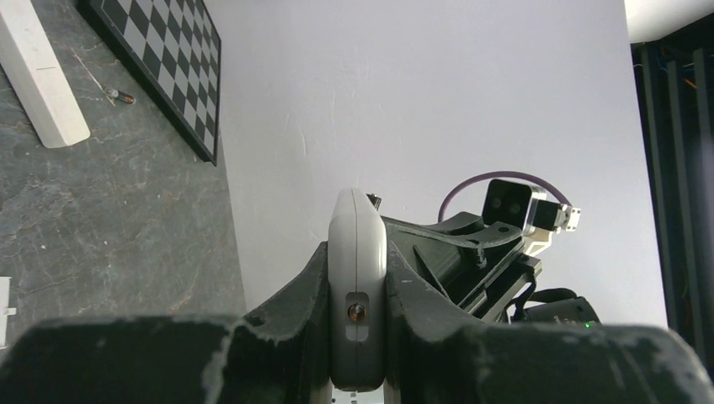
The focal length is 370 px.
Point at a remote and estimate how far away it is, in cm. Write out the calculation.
Location: (358, 252)
Edges: (329, 289), (384, 289)
Size in pixels = 384 - 329 = 55 px
Real size ≈ 1.5 cm
Distance = focal length * real size / size in pixels = 370 * 1.5 / 55 = 10.1 cm
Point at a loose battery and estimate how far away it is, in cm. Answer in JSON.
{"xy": [122, 98], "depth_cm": 41.3}
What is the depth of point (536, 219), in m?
0.29
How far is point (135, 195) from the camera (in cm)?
42.5
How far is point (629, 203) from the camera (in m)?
0.81
